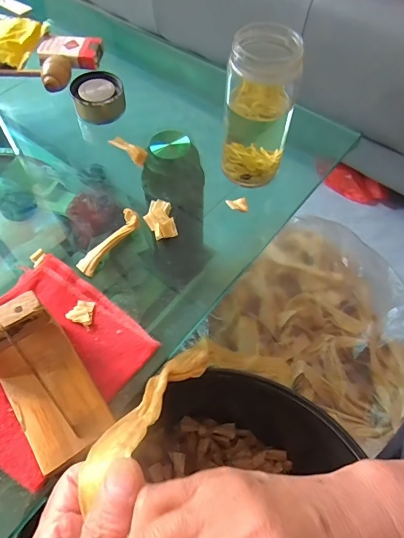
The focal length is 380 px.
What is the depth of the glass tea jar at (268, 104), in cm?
39.9
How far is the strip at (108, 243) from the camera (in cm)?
40.3
